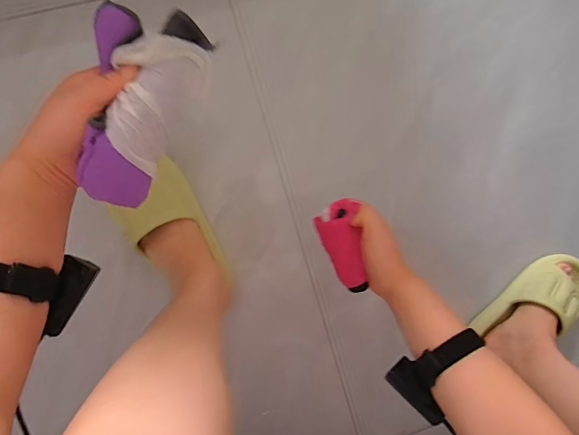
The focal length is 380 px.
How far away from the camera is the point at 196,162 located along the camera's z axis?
573mm

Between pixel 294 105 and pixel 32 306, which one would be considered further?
pixel 294 105

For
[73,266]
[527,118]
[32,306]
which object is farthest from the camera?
[527,118]

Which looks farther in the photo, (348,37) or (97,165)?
(348,37)

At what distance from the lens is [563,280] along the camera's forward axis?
0.642 meters

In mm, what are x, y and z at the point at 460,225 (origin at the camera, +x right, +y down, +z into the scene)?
(296, 14, 655)

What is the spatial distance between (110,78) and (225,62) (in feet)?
0.910

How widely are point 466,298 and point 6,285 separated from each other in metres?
0.646

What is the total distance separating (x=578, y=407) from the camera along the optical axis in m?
0.488

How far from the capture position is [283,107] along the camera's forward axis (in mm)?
594

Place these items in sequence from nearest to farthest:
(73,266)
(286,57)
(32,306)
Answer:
(32,306) < (73,266) < (286,57)

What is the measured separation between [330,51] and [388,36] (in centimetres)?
9.7

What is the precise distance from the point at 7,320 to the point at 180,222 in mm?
255

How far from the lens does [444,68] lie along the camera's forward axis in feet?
2.058

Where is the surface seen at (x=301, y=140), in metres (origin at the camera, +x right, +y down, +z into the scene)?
(0.019, -0.122, 0.607)

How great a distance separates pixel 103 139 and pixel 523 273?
68.5cm

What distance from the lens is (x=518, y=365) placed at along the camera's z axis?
59.7 cm

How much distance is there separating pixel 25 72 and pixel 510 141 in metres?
0.754

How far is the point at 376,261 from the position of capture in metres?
0.419

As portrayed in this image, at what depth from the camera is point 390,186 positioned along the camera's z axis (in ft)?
2.094

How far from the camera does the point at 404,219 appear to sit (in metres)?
0.640

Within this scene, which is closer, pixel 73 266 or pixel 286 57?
pixel 73 266

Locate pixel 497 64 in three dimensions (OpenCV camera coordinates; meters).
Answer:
(0.350, -0.257, 0.637)
